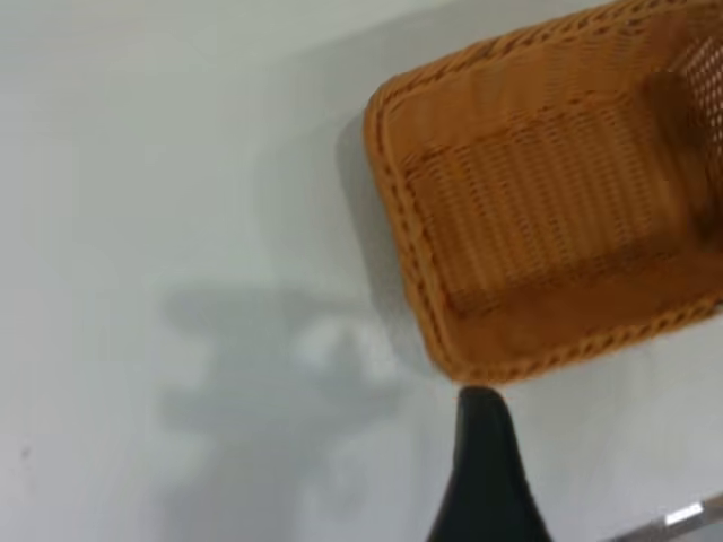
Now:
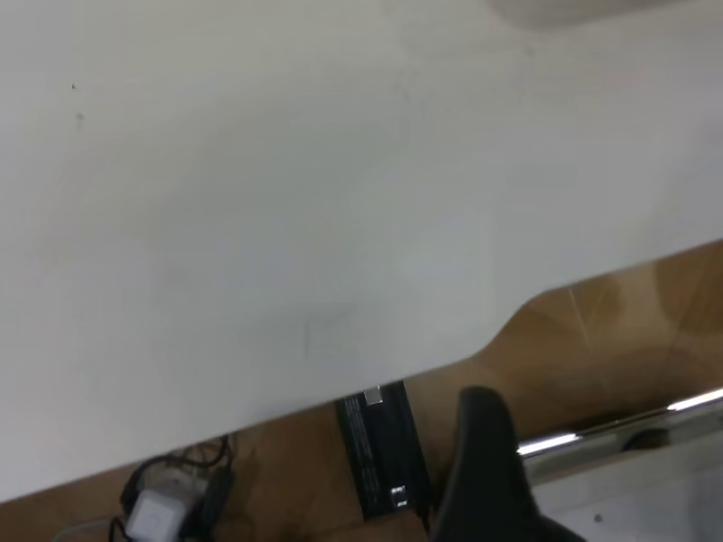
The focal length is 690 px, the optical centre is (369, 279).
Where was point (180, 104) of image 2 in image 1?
[119, 476]
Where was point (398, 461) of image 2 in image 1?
out of view
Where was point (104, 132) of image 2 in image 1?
[50, 509]
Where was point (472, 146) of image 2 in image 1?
[378, 494]
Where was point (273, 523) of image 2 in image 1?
out of view
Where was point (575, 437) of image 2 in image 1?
out of view
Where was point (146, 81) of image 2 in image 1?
[86, 457]
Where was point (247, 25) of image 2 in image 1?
[178, 396]
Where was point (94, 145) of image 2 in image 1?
[41, 521]
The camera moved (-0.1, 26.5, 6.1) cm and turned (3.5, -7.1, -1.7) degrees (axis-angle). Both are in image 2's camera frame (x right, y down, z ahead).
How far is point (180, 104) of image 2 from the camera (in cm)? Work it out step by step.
In image 1: (119, 476)
Lens distortion: small
Corrected for the turn = (119, 476) rotated by (-3.5, 7.1, 1.7) degrees = (202, 508)
Parallax in y = 508 - 104 = 404 px
Pixels from centre = 508 - 279 = 229 px
Depth = (focal length * move down - pixels from centre * move ahead) / parallax = (690 * 26.5 - 229 * 6.1) / 404 = (18285 - 1396.9) / 404 = 16888.1 / 404 = 41.8 cm
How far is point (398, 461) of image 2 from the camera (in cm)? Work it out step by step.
In image 1: out of view, so can't triangulate
Estimated depth ≈ 124.0 cm
